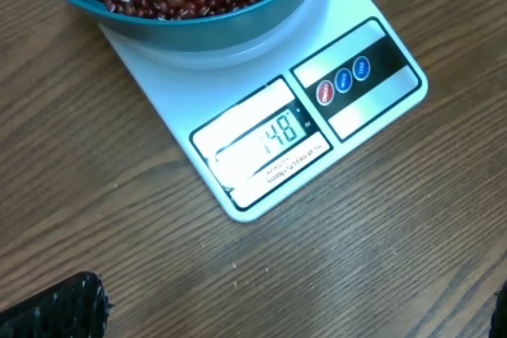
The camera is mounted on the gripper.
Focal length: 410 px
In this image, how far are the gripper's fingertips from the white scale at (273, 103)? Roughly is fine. 0.17 meters
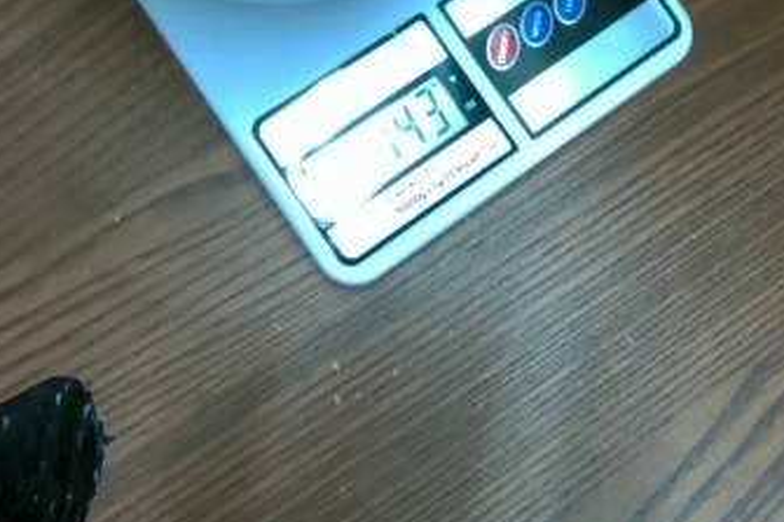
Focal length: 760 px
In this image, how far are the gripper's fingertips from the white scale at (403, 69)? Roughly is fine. 0.17 meters
